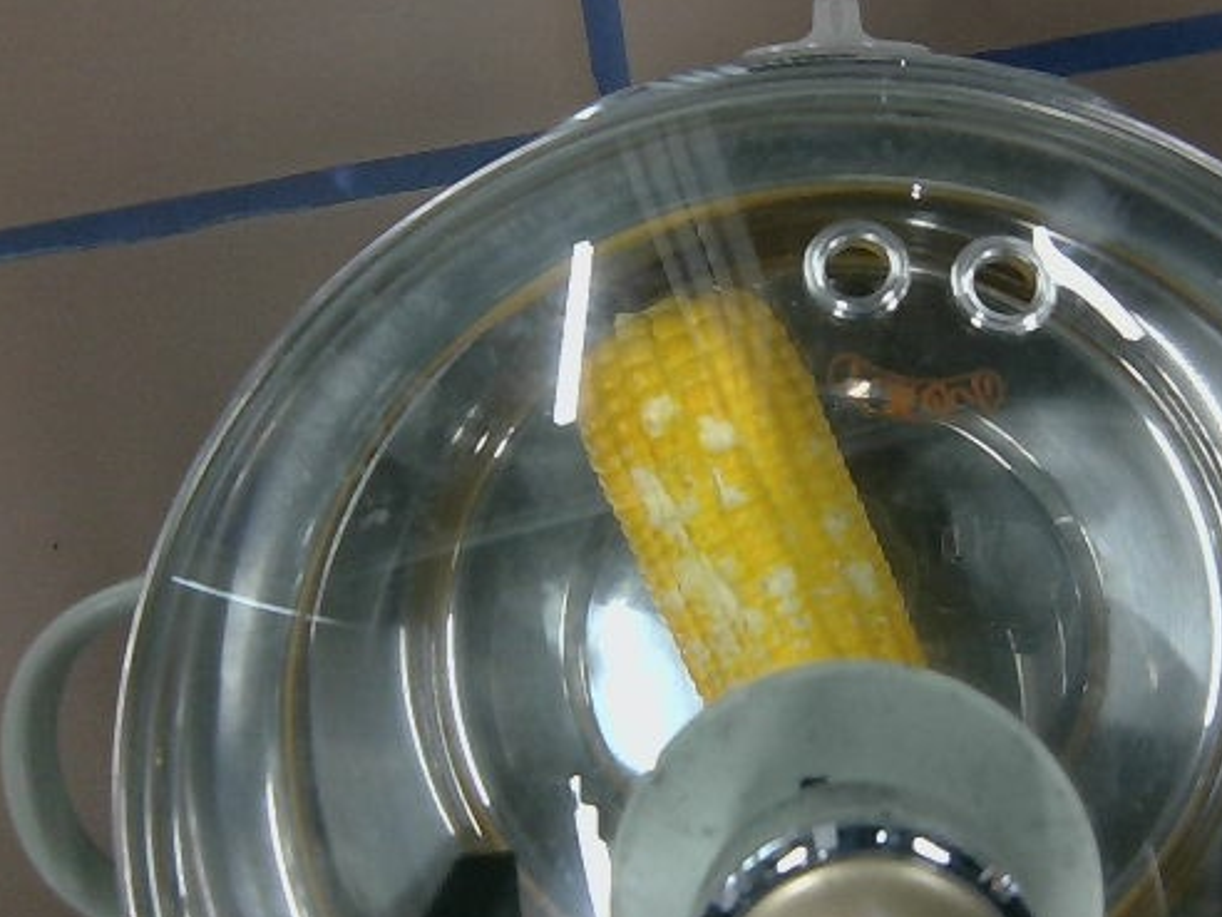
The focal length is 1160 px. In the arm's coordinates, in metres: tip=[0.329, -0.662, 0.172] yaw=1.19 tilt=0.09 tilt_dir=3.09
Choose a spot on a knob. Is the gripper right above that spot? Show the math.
Knob: at (848, 856)
Spot straight below the gripper: (862, 870)
Error right in the picture ≈ -0.002 m
Error up in the picture ≈ 0.011 m
Picture right, in the arm's axes = (cos(yaw), sin(yaw)) = (cos(1.19), sin(1.19)) = (0.372, 0.928)
Picture up, in the arm's axes = (-sin(yaw), cos(yaw)) = (-0.928, 0.372)
Move = error right × picture right + error up × picture up = -0.002 × (0.372, 0.928) + 0.011 × (-0.928, 0.372) = (-0.011, 0.002) m
Target = tip + move = (0.329, -0.662) + (-0.011, 0.002) = (0.318, -0.660) m
Distance to move = √((-0.011)² + 0.002²) = 0.011 m
Lined up (within 0.02 m)? 0.011 < 0.02, so yes
